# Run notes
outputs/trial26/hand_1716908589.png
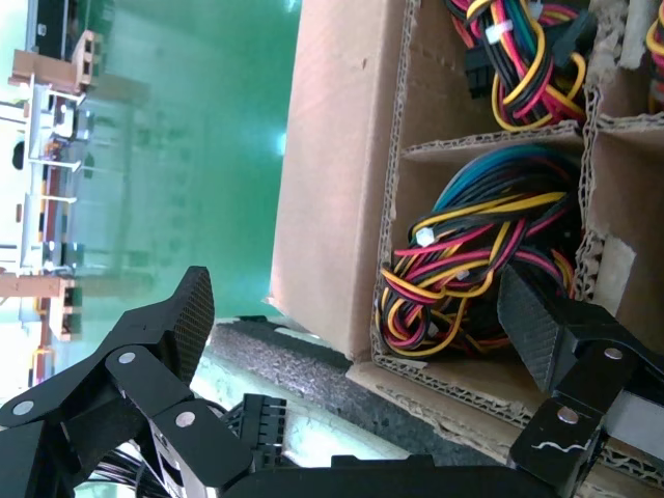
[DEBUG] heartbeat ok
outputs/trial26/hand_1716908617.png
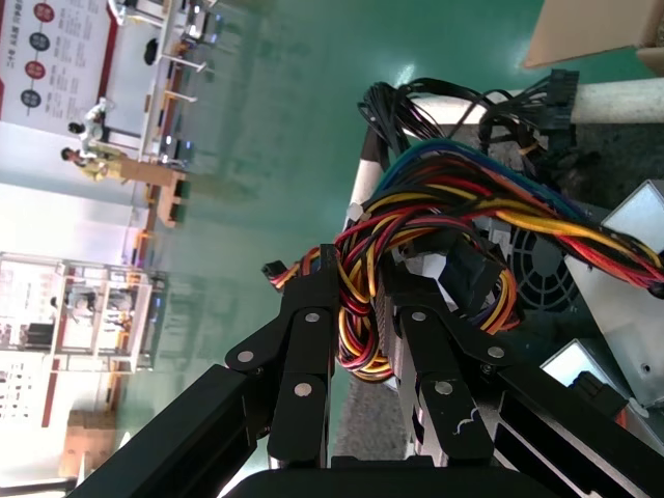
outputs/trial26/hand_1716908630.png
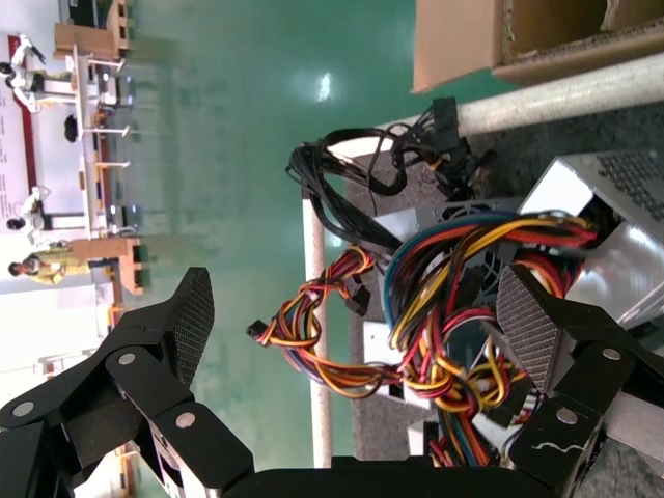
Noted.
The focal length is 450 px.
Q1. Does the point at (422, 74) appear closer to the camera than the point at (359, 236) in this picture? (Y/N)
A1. N

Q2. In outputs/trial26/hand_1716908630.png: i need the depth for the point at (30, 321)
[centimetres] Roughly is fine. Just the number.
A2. 589

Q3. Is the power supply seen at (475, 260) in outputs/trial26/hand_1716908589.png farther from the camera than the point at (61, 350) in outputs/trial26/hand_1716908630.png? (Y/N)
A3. N

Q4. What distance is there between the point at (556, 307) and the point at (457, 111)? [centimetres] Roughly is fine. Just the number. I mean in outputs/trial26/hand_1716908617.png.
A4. 19

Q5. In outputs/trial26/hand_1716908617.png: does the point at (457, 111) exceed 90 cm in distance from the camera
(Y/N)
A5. N

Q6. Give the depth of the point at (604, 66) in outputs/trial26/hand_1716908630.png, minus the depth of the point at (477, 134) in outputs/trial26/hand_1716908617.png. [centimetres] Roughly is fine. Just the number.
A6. -8

